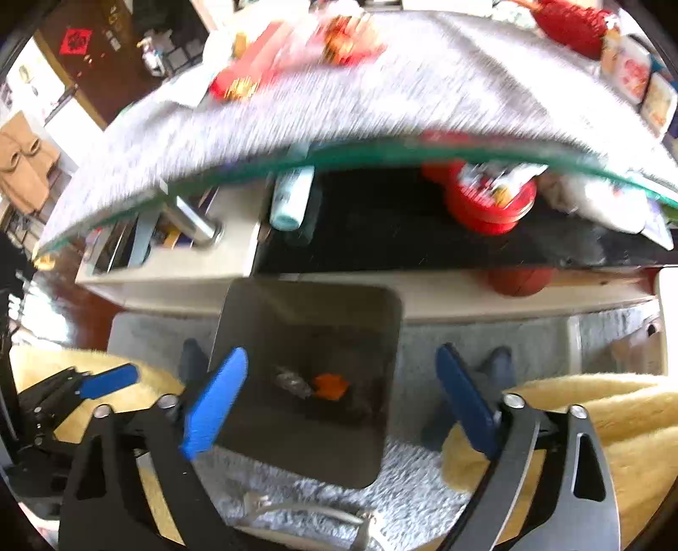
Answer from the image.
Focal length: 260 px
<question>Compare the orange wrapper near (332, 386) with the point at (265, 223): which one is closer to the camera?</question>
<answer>the orange wrapper near (332, 386)</answer>
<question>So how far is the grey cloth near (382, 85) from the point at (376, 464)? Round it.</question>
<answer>around 28 cm</answer>
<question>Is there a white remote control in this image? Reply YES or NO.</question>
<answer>NO</answer>
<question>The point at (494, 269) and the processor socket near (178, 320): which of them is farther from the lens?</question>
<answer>I don't see any processor socket in this image.</answer>
